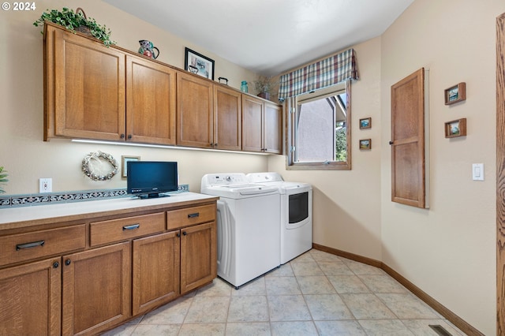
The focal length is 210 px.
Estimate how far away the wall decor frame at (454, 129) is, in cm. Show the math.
Endpoints: (444, 128), (466, 128)
Physical span: about 16.3 cm
Span in pixels = 466 - 444 = 22 px
Depth = focal length * physical span / span in pixels = 210 * 16.3 / 22 = 155.6 cm
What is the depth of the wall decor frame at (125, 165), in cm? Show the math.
Endpoints: (125, 155), (125, 177)
Physical span: about 21.8 cm
Span in pixels = 177 - 155 = 22 px
Depth = focal length * physical span / span in pixels = 210 * 21.8 / 22 = 208.1 cm
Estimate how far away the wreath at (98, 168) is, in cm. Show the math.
Endpoints: (81, 166), (118, 166)
Physical span: about 33.7 cm
Span in pixels = 118 - 81 = 37 px
Depth = focal length * physical span / span in pixels = 210 * 33.7 / 37 = 191.3 cm
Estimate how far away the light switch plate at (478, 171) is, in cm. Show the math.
Endpoints: (478, 163), (478, 181)
Physical span: about 12.0 cm
Span in pixels = 181 - 163 = 18 px
Depth = focal length * physical span / span in pixels = 210 * 12.0 / 18 = 140.0 cm
